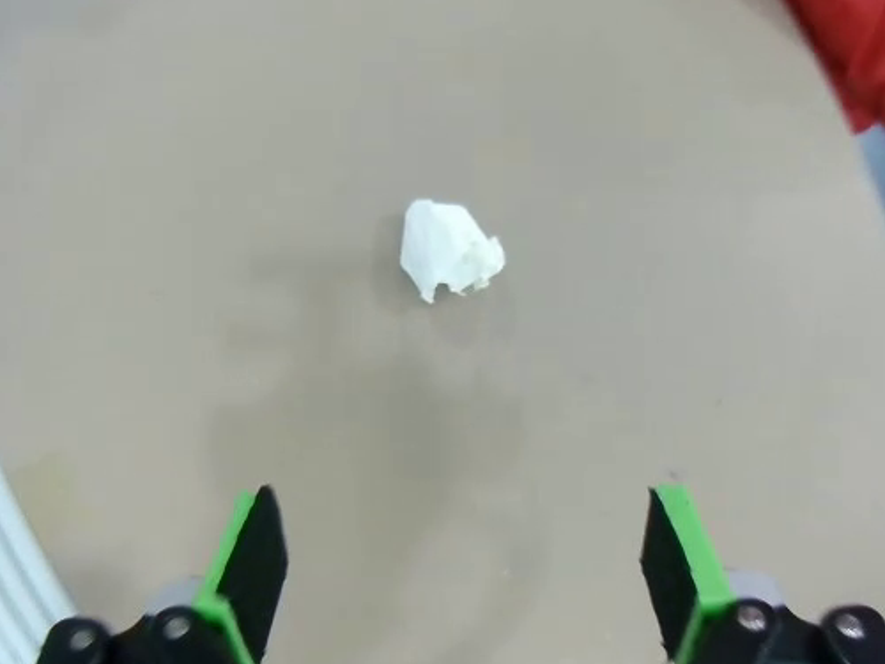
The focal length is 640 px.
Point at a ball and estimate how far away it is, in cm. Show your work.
Position in the image: (448, 250)
Edge pixels: (403, 215), (482, 290)
Size in the image = √((482 − 403)² + (290 − 215)²) = 109 px
True size ≈ 5.5 cm
Depth = focal length × true size ÷ size in the image = 640 × 5.5 ÷ 109 = 32.3 cm
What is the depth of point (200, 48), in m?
0.31
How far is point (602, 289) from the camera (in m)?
0.36
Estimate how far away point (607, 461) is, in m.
0.35
